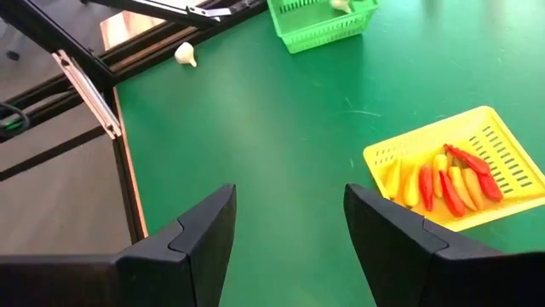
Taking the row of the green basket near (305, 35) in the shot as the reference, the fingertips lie below it.
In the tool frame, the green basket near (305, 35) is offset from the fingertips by 4 cm to the right, 8 cm up and 36 cm forward.
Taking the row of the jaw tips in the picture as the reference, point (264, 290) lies below it.
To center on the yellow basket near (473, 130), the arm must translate right.
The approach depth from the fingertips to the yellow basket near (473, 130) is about 22 cm.
